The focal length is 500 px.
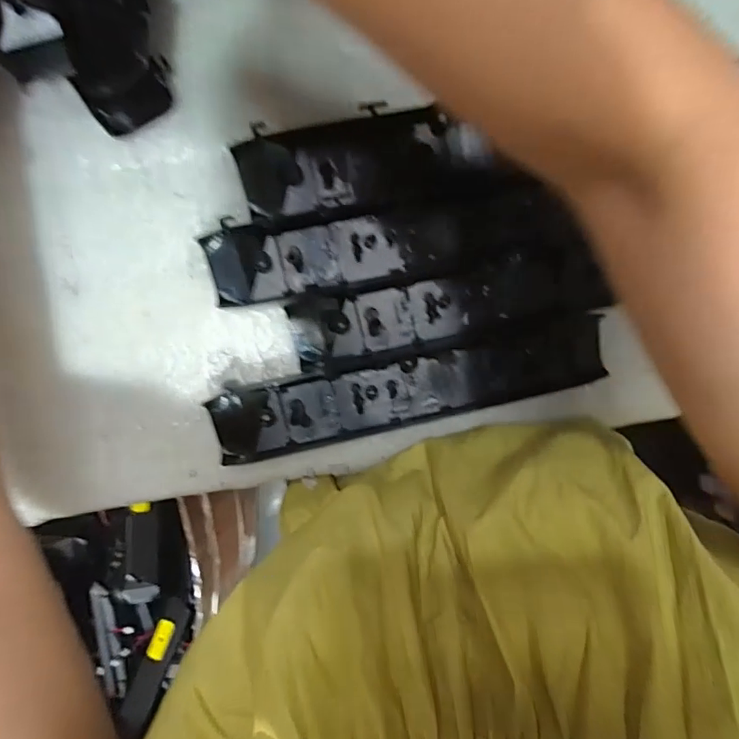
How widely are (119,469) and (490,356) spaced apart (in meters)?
0.273

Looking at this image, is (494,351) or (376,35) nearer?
(376,35)

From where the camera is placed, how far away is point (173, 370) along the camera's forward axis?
35.7 cm

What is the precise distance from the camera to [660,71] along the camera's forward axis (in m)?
0.155

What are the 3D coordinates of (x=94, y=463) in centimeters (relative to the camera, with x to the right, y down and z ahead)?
(-18.7, 6.6, 36.0)

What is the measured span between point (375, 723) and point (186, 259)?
0.303 meters

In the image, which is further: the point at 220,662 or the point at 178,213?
the point at 178,213

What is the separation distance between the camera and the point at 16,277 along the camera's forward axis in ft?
1.166

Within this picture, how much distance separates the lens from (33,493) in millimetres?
359

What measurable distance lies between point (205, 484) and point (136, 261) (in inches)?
6.28

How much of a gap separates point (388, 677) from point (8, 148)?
38.5 centimetres

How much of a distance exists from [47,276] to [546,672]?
37.4 centimetres

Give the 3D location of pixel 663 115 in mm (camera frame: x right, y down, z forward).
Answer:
(96, -82, 157)

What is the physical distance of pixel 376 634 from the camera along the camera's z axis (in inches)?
6.82

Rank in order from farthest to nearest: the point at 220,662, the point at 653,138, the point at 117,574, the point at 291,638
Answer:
the point at 117,574
the point at 220,662
the point at 291,638
the point at 653,138

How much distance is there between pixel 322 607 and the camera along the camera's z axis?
194 millimetres

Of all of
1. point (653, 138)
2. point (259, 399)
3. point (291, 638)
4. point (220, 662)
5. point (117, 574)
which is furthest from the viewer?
point (117, 574)

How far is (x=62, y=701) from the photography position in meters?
0.210

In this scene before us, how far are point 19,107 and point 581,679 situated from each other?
431 millimetres

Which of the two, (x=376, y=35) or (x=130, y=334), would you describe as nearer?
(x=376, y=35)

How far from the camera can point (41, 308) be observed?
0.356 meters

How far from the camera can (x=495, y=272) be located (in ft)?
1.144

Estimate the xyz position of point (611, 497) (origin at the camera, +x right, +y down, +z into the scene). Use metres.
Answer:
(0.094, 0.050, 0.182)
